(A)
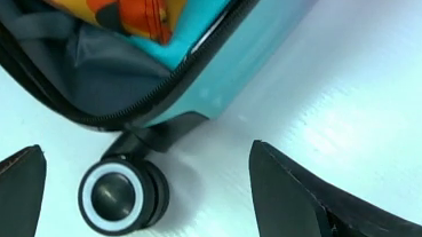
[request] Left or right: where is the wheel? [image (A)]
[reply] left
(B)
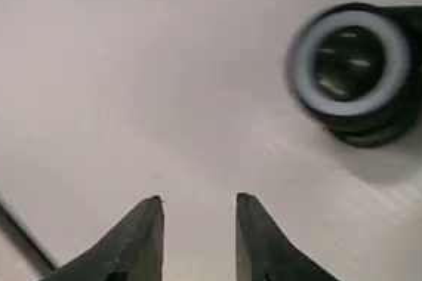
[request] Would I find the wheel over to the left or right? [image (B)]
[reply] right
